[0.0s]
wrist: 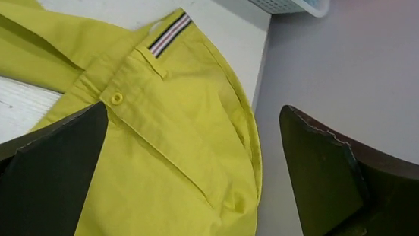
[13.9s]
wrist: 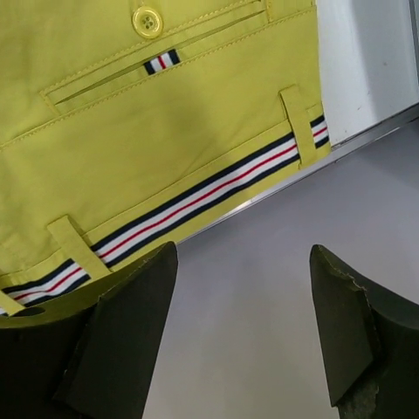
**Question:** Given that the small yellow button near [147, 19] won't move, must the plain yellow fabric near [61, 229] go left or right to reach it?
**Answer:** Right.

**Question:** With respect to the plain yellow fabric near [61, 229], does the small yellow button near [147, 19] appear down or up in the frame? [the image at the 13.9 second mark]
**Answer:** Up.

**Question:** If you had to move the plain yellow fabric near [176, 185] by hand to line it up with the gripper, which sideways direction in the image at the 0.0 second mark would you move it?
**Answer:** Right.

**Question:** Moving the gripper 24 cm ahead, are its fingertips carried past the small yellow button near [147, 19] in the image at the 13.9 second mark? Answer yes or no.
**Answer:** Yes.

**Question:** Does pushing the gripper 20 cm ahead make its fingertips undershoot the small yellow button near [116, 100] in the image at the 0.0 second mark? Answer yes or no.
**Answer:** No.

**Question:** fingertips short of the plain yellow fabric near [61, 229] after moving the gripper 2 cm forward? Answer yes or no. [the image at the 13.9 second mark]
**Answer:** Yes.

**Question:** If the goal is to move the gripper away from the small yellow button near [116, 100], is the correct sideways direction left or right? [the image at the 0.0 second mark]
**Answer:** Right.

